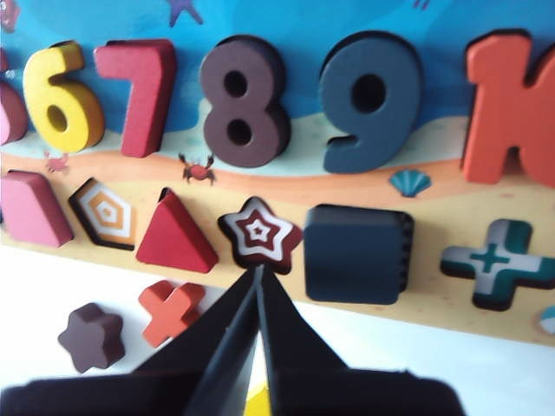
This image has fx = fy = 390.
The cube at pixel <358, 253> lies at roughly 13.3 centimetres from the camera.
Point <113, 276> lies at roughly 19.7 centimetres from the camera.
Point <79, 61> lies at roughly 14.3 centimetres from the camera.
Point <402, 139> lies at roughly 11.2 centimetres from the camera.
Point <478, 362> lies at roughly 15.1 centimetres from the camera.
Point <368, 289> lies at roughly 13.7 centimetres from the camera.
